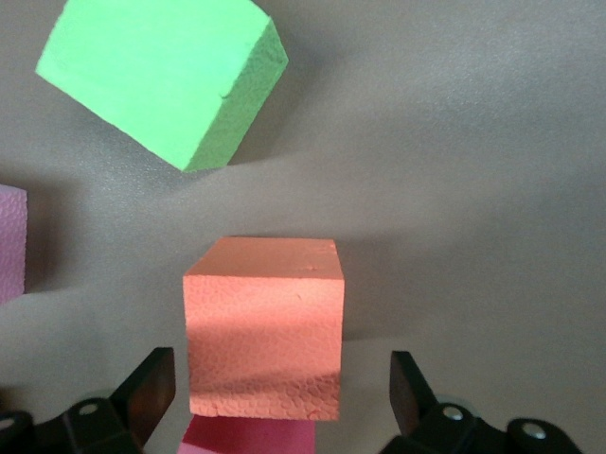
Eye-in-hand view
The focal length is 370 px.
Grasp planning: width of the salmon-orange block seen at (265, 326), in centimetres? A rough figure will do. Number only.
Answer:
6
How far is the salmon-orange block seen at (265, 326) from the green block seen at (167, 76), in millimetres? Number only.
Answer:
94
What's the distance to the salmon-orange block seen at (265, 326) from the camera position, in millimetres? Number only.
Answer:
137
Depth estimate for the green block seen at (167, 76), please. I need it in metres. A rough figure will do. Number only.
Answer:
0.12
